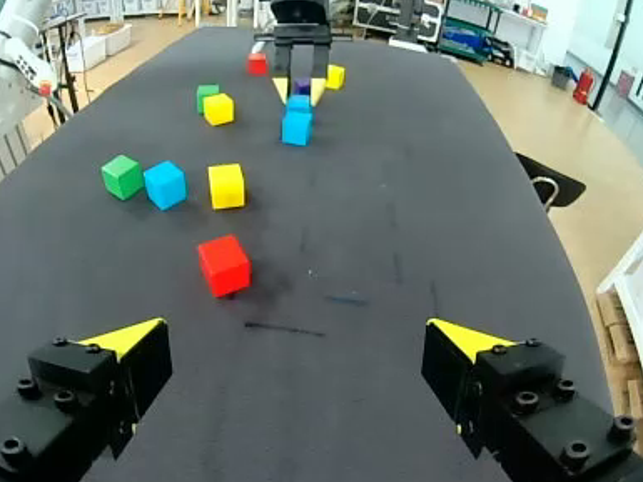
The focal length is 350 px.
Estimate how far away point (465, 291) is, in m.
0.281
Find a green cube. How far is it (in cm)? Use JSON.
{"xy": [122, 175], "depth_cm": 30.9}
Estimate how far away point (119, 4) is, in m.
3.495
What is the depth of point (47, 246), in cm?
26.5
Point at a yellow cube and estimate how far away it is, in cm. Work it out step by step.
Location: (226, 179)
Edges: (225, 166), (229, 207)
Apparent size = √((229 − 225)² + (207 − 166)²) = 41 px
True size ≈ 3.9 cm
Depth = focal length × true size / apparent size = 350 × 3.9 / 41 = 33.3 cm
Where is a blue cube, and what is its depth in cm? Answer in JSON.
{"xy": [167, 187], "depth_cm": 30.9}
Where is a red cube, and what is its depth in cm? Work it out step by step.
Location: (222, 259)
Edges: (217, 239), (234, 291)
Apparent size = √((234 − 217)² + (291 − 239)²) = 55 px
True size ≈ 4.1 cm
Depth = focal length × true size / apparent size = 350 × 4.1 / 55 = 26.1 cm
